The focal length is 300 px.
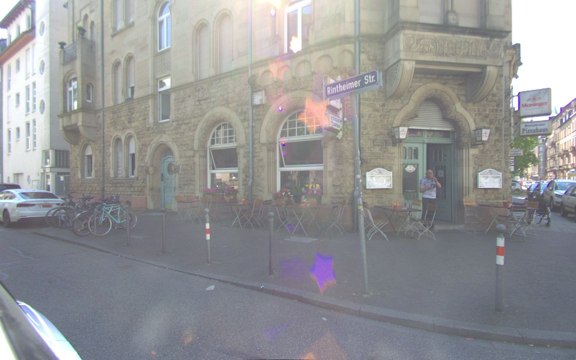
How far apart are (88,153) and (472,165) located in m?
19.5

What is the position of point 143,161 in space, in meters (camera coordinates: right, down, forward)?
(-6.62, -0.79, 14.16)

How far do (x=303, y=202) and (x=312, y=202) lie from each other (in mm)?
959

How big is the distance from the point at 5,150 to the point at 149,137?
22.7m

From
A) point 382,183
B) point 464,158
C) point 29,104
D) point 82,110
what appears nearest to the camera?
point 382,183

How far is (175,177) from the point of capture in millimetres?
12741

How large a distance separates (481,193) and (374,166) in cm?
338

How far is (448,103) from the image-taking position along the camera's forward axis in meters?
8.68

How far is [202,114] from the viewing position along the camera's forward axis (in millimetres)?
11741

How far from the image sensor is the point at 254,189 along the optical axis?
33.8 feet

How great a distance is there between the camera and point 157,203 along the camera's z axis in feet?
45.8

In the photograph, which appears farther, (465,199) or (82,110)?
(82,110)

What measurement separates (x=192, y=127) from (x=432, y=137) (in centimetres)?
877

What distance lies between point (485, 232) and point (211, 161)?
9.66m

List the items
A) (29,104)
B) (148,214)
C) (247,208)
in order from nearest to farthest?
(247,208) < (148,214) < (29,104)

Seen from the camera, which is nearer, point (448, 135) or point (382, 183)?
point (382, 183)

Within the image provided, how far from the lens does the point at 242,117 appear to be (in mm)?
10511

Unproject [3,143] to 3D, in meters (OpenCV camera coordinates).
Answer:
(-25.39, -3.15, 27.11)

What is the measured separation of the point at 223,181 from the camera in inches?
447

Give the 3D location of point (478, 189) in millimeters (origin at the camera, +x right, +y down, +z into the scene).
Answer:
(5676, 295, 8720)

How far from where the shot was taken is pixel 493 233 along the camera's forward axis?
8164 mm

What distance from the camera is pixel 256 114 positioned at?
10302 millimetres

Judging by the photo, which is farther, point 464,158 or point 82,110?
point 82,110
